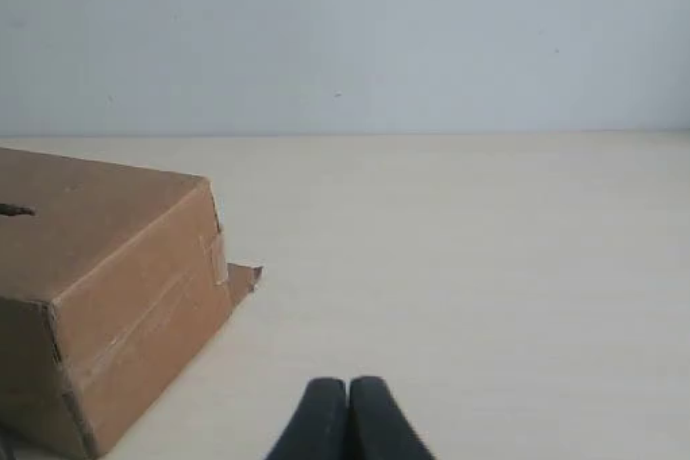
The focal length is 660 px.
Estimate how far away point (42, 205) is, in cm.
37.3
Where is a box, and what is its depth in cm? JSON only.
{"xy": [60, 283], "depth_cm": 30.5}
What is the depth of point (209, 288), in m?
0.410
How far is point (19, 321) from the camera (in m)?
0.304
